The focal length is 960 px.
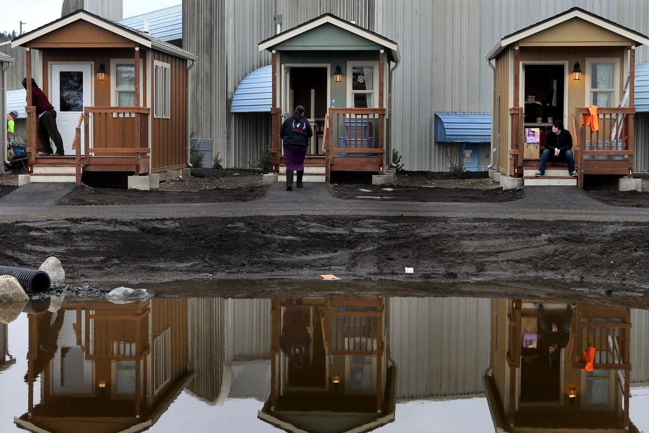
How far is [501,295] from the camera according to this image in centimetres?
1033

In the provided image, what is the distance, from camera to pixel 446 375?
6.90 meters

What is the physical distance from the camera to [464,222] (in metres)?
14.7

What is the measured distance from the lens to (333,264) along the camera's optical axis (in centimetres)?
1232

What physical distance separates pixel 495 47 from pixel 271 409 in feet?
57.7

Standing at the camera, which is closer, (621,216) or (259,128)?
(621,216)

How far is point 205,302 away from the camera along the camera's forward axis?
32.6ft

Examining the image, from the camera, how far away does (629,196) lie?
18.5 meters

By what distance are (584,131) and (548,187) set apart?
1.39 meters

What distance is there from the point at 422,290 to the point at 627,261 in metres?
3.03

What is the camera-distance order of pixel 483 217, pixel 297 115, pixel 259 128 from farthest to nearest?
pixel 259 128 > pixel 297 115 > pixel 483 217

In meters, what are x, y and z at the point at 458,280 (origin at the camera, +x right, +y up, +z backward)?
(1.60, -0.76, -11.39)

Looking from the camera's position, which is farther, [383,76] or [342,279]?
[383,76]

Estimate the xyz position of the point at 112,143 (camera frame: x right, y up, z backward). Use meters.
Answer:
(-4.62, 1.59, -20.81)

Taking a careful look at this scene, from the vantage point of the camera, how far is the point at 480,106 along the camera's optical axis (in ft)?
96.0

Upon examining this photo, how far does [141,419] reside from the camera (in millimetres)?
5812

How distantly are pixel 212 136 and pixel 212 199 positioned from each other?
13.0 m

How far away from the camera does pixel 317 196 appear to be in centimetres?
1836

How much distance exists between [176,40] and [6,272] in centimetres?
2428

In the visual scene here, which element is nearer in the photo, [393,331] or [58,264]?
[393,331]

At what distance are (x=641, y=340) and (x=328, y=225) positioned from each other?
691 centimetres

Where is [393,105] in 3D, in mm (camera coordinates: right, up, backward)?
(2103, 3347, -28953)

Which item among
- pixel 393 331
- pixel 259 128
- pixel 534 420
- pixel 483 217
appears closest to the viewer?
pixel 534 420
